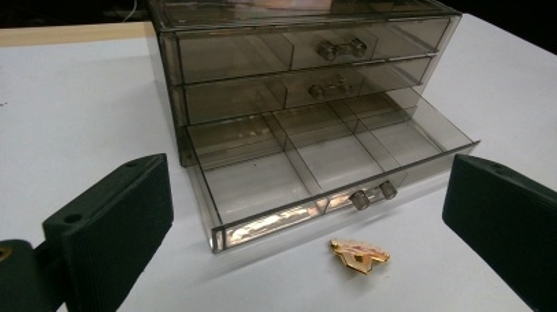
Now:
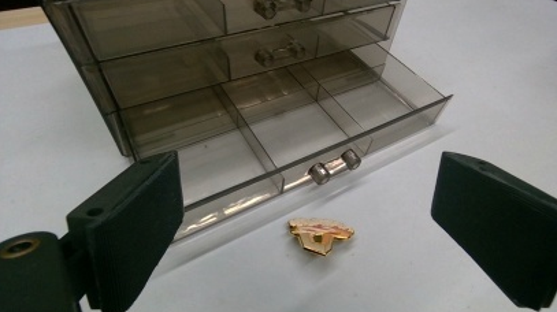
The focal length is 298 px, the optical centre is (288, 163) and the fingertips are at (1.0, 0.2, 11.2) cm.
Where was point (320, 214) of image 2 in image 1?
[359, 237]
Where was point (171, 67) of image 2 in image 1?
[240, 93]
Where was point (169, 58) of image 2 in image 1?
[239, 85]
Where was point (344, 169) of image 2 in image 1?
[381, 198]
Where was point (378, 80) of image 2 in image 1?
[409, 120]
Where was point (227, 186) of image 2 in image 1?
[275, 203]
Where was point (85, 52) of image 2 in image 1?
[177, 75]
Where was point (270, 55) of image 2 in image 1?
[322, 90]
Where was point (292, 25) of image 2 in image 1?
[343, 67]
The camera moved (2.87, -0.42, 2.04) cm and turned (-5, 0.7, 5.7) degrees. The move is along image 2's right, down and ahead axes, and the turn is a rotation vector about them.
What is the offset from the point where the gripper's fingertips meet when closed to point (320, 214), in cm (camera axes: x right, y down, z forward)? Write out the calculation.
In image 1: (359, 237)
Lens distortion: small
Corrected for the turn = (359, 237) rotated by (5, -0.7, -5.7) degrees = (360, 203)
Shift in x = 360 - 320 = 40 px
Pixels from centre = 360 - 288 = 72 px
Depth = (focal length * move right - pixels from centre * move ahead) / shift = (298 * 2.87 - 72 * 2.04) / 40 = (855.26 - 146.88) / 40 = 708.38 / 40 = 17.7 cm
Right of the camera = (x - centre x) * depth / focal length = (320 - 288) * 17.7 / 298 = 1.9 cm
Down from the camera = (y - centre y) * depth / focal length = (214 - 163) * 17.7 / 298 = 3.0 cm
From the fingertips = (right, down, depth) - fingertips = (1.9, 3.0, 17.7) - (1.0, 0.2, 11.2) = (0.9, 2.8, 6.5) cm
Between the fingers? no
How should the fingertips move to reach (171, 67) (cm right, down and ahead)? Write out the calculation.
In image 1: (240, 93)
Lens distortion: small
Corrected for the turn = (240, 93) rotated by (5, -0.7, -5.7) degrees = (227, 70)
Shift in x = 227 - 171 = 56 px
Pixels from centre = 227 - 288 = -61 px
Depth = (focal length * move right - pixels from centre * move ahead) / shift = (298 * 2.87 - (-61) * 2.04) / 56 = (855.26 - (-124.44)) / 56 = 979.7 / 56 = 17.5 cm
Right of the camera = (x - centre x) * depth / focal length = (171 - 288) * 17.5 / 298 = -6.9 cm
Down from the camera = (y - centre y) * depth / focal length = (67 - 163) * 17.5 / 298 = -5.6 cm
From the fingertips = (right, down, depth) - fingertips = (-6.9, -5.6, 17.5) - (1.0, 0.2, 11.2) = (-7.9, -5.8, 6.3) cm
Between the fingers? no
